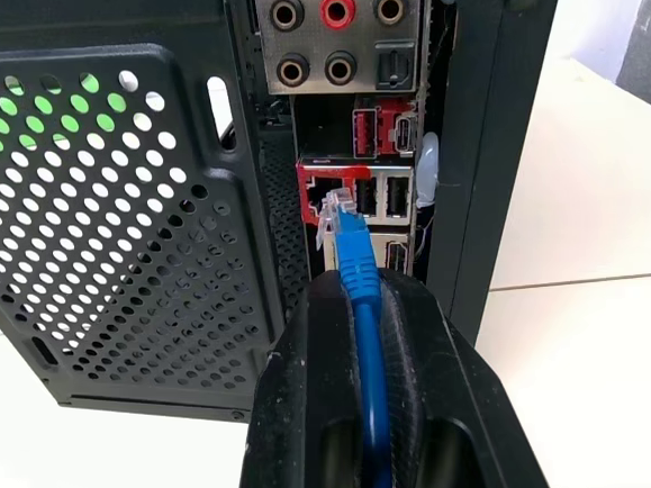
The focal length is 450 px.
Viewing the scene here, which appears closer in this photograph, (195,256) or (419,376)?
(419,376)

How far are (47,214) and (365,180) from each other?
0.333 ft

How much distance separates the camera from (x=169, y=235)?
0.466 feet

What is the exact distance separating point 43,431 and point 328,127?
0.644ft

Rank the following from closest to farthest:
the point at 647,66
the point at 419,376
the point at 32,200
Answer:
the point at 419,376
the point at 32,200
the point at 647,66

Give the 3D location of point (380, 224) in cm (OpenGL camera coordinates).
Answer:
(1.7, 0.6, -13.6)

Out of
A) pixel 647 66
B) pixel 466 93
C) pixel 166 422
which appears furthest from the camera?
pixel 647 66

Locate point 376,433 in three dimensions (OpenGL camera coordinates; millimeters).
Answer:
(8, -29, -67)

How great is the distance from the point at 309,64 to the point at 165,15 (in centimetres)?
3.5

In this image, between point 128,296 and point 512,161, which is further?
point 128,296

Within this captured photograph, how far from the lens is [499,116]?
111mm

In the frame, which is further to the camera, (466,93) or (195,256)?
(195,256)

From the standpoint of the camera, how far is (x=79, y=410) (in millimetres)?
211

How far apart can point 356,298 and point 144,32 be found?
0.08 meters

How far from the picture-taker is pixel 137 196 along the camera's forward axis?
0.13m

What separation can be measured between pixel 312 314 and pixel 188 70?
0.235 ft

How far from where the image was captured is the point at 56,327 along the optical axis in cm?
17.5

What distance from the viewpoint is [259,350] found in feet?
0.57

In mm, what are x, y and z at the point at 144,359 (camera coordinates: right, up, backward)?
(-75, -48, -183)

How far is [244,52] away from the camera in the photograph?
0.11 m

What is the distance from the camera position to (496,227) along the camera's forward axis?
13.1cm

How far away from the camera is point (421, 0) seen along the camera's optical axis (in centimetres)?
9.8

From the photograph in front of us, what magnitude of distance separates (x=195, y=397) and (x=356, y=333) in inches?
5.75
